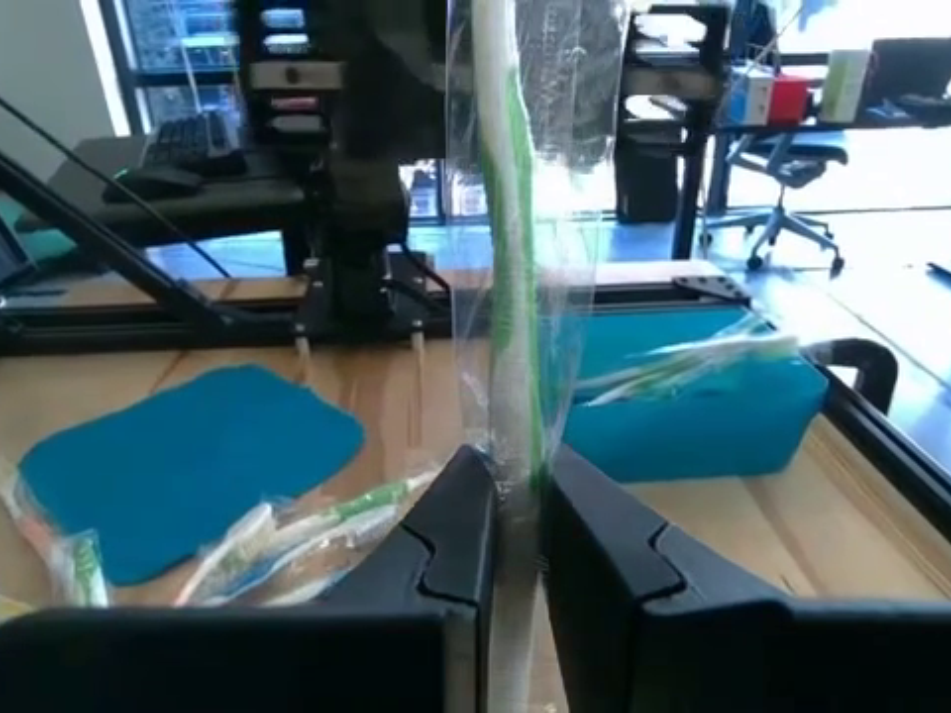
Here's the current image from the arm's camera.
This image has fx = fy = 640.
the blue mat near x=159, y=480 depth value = 429 millimeters
